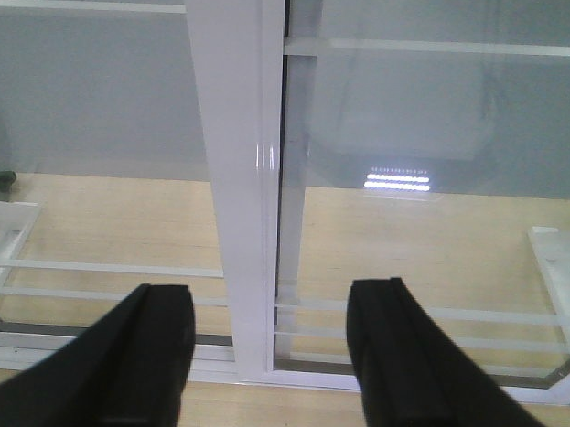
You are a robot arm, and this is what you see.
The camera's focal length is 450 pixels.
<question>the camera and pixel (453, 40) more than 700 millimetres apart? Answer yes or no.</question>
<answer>no</answer>
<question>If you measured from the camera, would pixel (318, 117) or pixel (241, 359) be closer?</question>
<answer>pixel (318, 117)</answer>
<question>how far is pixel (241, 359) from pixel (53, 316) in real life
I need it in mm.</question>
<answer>416 millimetres</answer>
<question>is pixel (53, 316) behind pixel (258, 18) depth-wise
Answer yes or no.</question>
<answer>yes</answer>
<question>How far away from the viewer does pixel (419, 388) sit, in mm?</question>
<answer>81 millimetres</answer>
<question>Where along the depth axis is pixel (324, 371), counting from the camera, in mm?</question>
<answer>965 millimetres</answer>
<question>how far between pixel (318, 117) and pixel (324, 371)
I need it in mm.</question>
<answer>670 millimetres</answer>
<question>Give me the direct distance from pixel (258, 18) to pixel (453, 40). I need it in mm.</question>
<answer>165 millimetres</answer>
